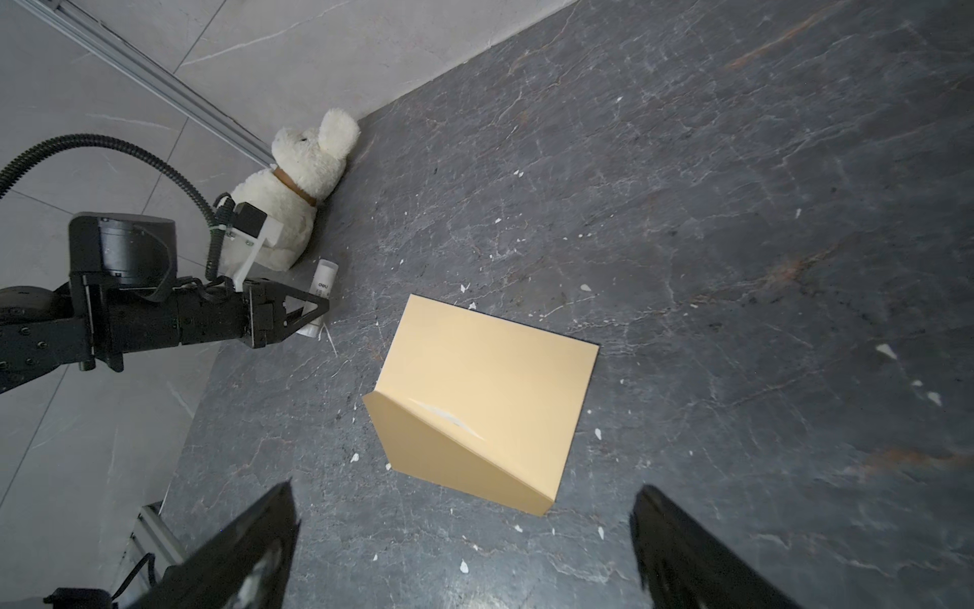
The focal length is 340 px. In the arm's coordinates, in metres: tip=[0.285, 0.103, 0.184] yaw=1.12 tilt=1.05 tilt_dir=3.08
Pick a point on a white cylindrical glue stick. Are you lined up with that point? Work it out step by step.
White cylindrical glue stick: at (326, 271)
Going straight down, the gripper lands at: (607, 491)
Offset right in the picture ≈ -0.324 m
Offset up in the picture ≈ 0.256 m
Picture right, in the arm's axes = (cos(yaw), sin(yaw)) = (cos(1.12), sin(1.12)) = (0.436, 0.900)
Picture up, in the arm's axes = (-sin(yaw), cos(yaw)) = (-0.900, 0.436)
Move = offset right × picture right + offset up × picture up = -0.324 × (0.436, 0.900) + 0.256 × (-0.900, 0.436) = (-0.372, -0.180) m
New position = tip + move = (0.285, 0.103) + (-0.372, -0.180) = (-0.087, -0.077) m
Distance to move = √((-0.372)² + (-0.180)²) = 0.413 m
Lined up (within 0.02 m)? 0.413 ≥ 0.02, so no
